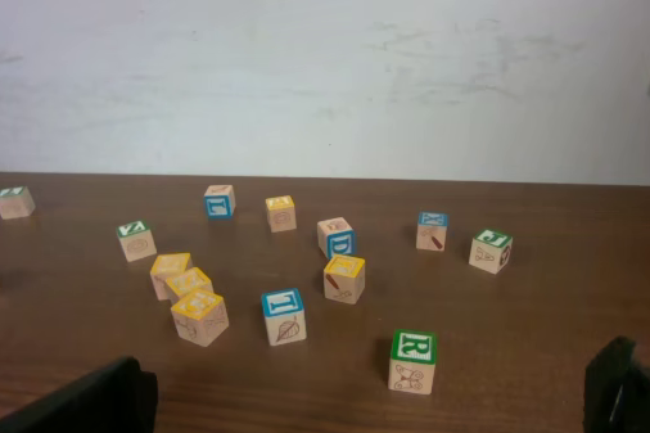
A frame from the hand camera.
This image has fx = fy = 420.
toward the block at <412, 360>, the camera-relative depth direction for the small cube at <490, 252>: closer
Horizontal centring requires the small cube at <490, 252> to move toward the left.
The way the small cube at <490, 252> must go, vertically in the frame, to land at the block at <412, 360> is down.
